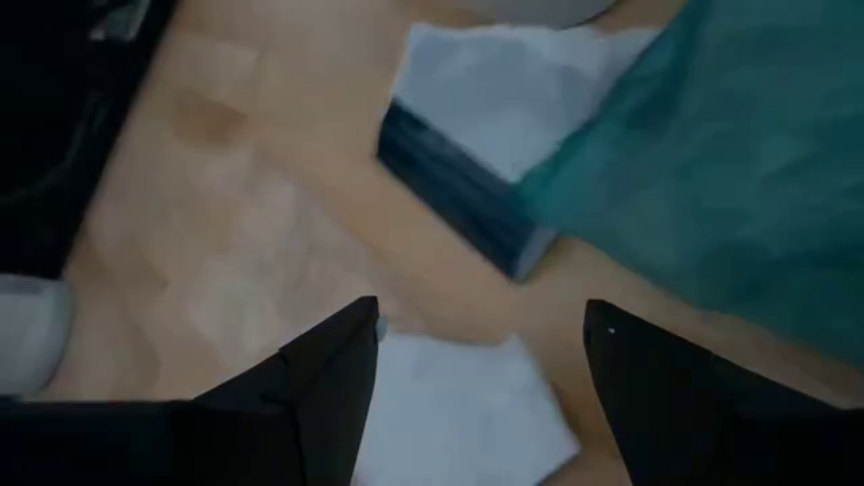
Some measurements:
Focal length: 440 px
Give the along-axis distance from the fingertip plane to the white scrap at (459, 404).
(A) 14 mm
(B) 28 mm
(B) 28 mm
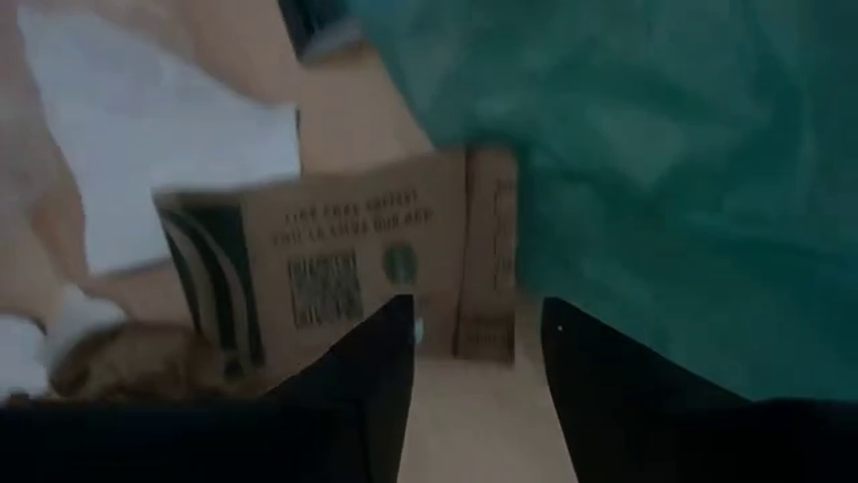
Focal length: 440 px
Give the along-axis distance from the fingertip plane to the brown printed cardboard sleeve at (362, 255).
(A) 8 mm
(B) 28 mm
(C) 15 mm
(B) 28 mm
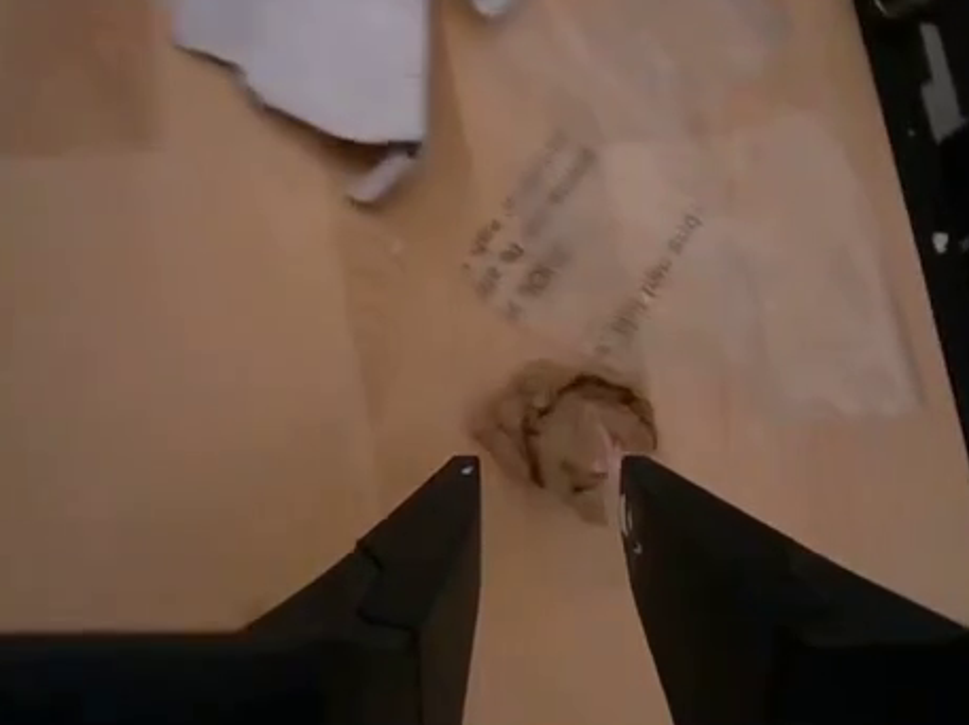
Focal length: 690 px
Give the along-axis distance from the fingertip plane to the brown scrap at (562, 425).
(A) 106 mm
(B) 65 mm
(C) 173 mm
(B) 65 mm
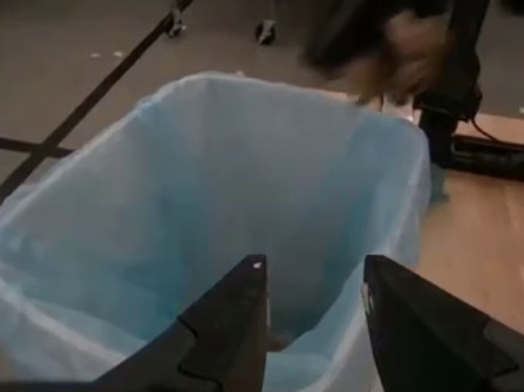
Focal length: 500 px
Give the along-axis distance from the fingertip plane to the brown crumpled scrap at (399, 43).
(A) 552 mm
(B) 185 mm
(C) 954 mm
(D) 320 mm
(B) 185 mm
